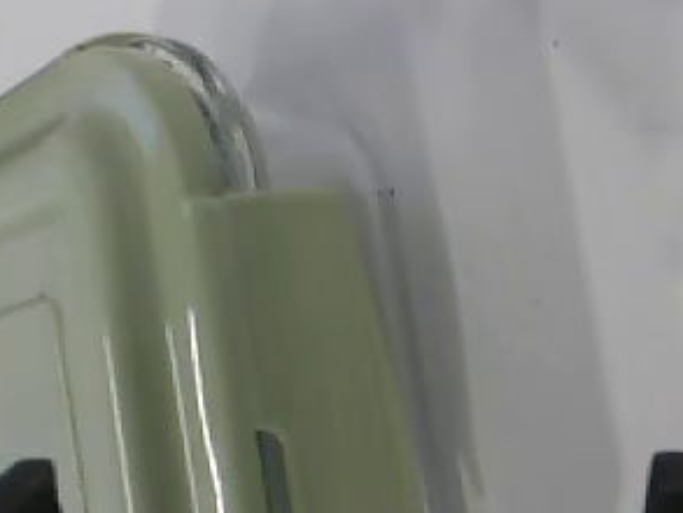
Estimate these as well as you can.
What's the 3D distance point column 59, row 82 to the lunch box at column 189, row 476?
7 cm
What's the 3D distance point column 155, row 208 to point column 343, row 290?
3 cm
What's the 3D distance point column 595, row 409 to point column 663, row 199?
3 cm
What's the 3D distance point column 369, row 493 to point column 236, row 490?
2 cm
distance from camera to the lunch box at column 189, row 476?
17 cm
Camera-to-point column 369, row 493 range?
18 cm
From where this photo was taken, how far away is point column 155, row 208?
18 cm
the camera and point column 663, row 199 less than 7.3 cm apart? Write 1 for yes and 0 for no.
0
